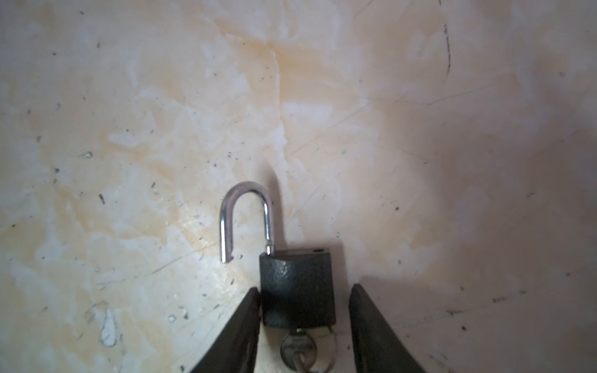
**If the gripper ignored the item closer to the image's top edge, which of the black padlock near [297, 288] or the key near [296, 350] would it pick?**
the key

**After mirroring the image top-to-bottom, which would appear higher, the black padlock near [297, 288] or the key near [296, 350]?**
the key

